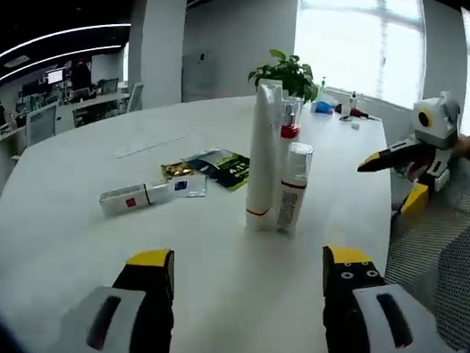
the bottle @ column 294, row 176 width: 28 millimetres
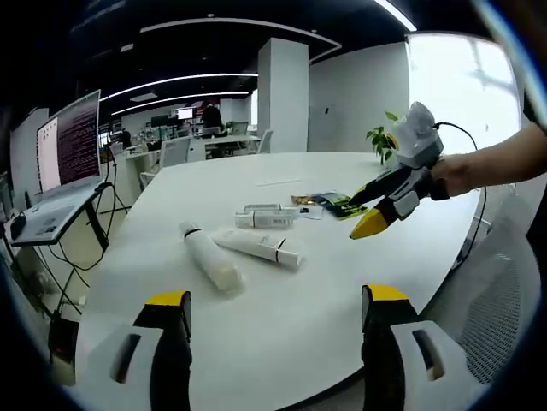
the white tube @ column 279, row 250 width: 38 millimetres
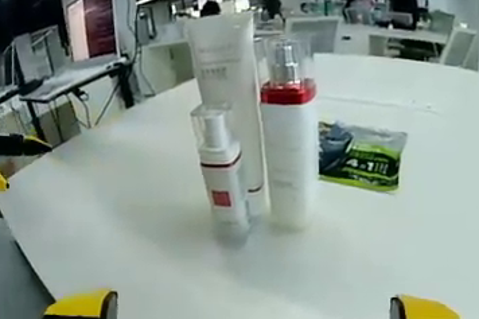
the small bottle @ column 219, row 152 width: 28 millimetres
